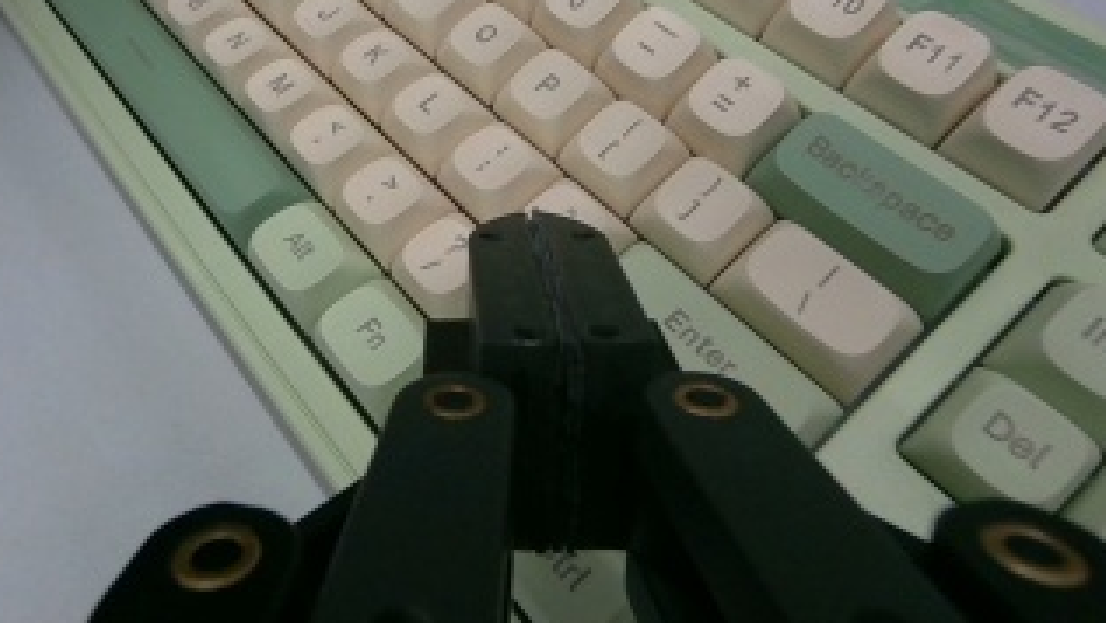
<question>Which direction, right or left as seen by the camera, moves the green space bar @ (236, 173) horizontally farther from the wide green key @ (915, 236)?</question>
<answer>left</answer>
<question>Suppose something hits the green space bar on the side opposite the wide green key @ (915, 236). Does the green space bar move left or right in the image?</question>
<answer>right</answer>
